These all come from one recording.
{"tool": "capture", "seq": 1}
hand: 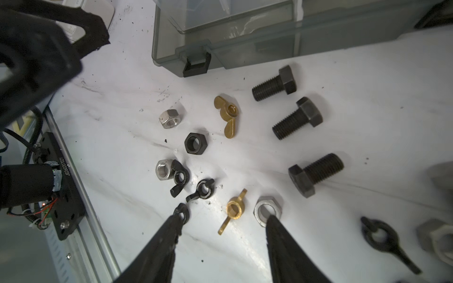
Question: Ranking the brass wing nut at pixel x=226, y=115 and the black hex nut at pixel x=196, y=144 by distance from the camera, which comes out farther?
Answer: The black hex nut

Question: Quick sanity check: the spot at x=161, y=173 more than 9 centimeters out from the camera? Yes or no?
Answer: Yes

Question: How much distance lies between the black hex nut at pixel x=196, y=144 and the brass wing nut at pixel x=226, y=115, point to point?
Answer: 5.6 centimeters

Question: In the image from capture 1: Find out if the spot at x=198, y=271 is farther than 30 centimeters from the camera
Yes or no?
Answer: No

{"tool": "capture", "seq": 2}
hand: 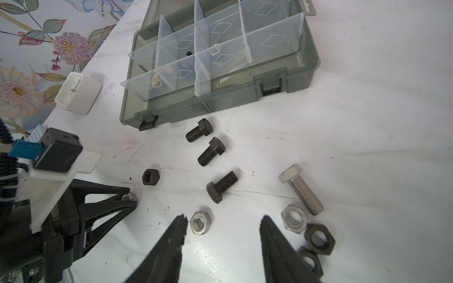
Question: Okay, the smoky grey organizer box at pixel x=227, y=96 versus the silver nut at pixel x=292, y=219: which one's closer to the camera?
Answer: The silver nut

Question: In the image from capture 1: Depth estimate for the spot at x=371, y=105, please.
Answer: 13.7 centimeters

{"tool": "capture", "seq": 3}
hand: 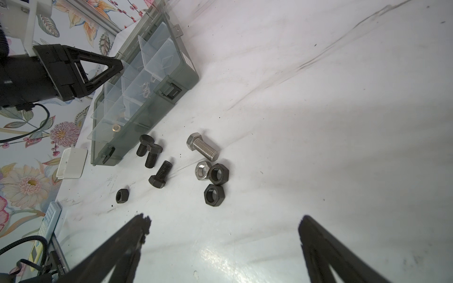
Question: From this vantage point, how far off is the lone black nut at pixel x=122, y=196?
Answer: 31.2 centimeters

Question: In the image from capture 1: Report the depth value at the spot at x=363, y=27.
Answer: 12.0 centimeters

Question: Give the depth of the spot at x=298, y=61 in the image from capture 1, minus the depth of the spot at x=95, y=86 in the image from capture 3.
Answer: -9.9 centimeters

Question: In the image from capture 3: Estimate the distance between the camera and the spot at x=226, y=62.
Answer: 26.6 centimeters

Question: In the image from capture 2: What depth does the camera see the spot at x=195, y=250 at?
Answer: 20.5 centimeters

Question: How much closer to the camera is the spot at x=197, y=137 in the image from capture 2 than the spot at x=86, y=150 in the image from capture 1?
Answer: 3.9 centimeters

